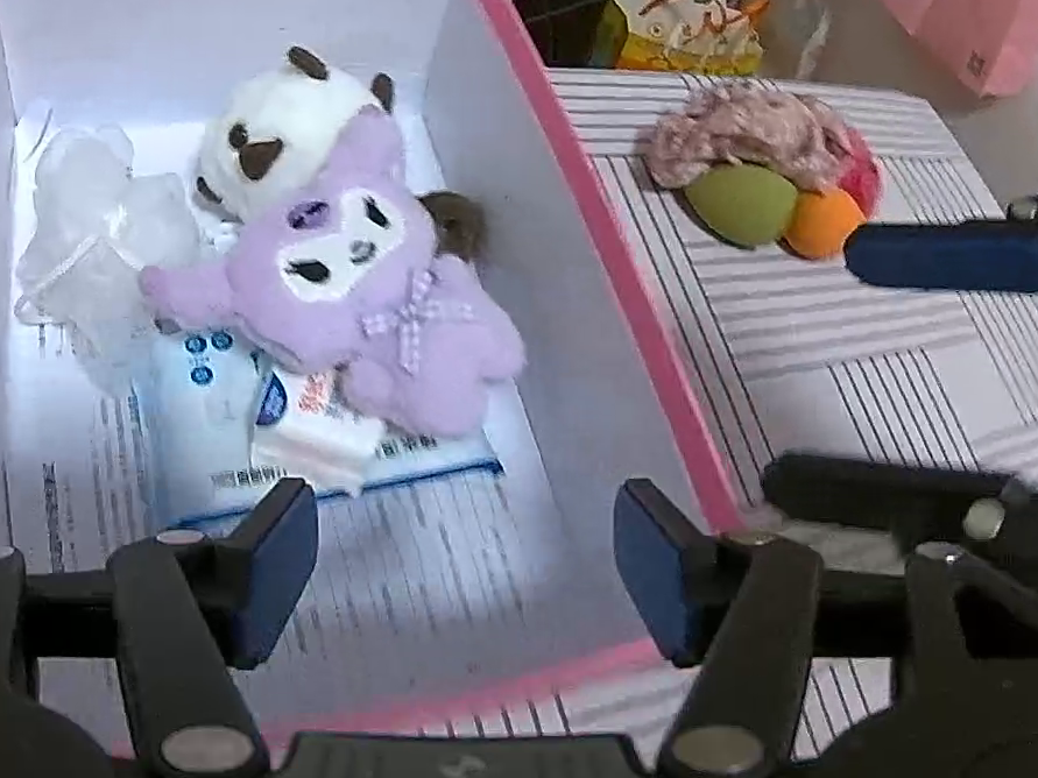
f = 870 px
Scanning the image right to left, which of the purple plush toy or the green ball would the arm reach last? The purple plush toy.
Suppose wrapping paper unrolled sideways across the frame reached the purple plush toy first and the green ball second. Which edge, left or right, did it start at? Left.
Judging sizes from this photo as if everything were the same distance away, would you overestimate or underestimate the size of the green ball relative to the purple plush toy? Underestimate.
